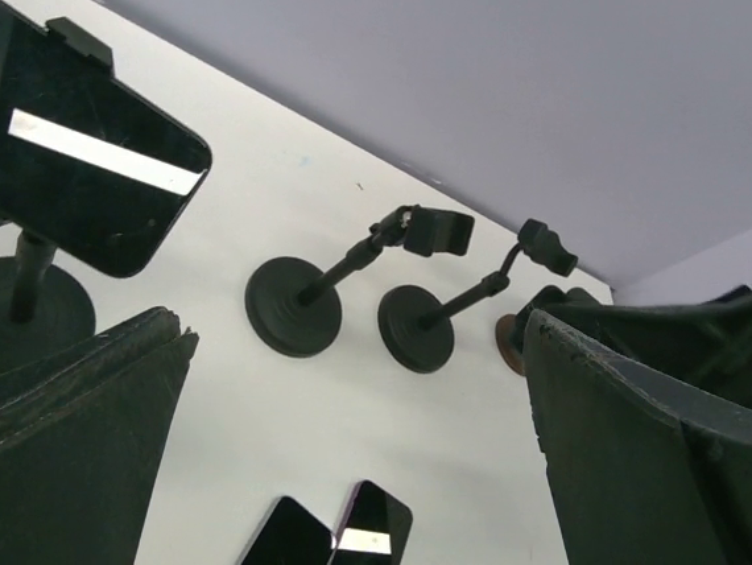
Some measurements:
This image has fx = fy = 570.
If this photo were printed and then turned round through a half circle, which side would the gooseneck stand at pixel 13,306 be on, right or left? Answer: right
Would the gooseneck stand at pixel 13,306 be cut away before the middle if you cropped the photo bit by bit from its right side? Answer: no
